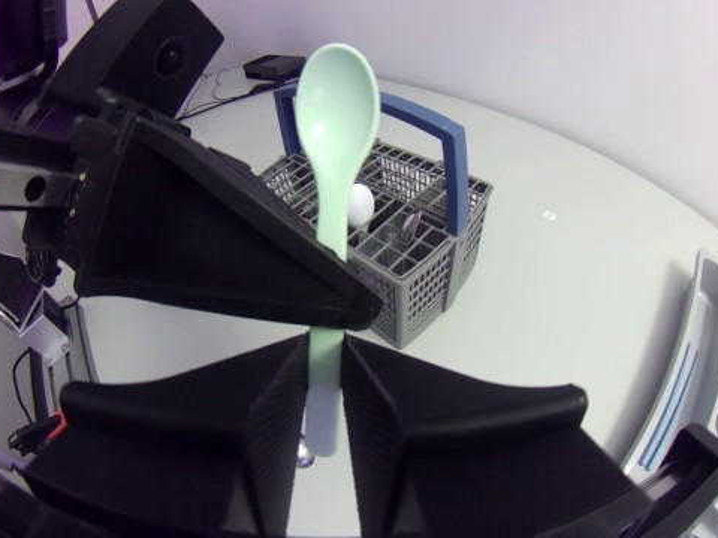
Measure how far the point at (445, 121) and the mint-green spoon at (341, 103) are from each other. 13.1 centimetres
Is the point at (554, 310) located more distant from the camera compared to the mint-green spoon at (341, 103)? yes
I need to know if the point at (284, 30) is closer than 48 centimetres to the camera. no
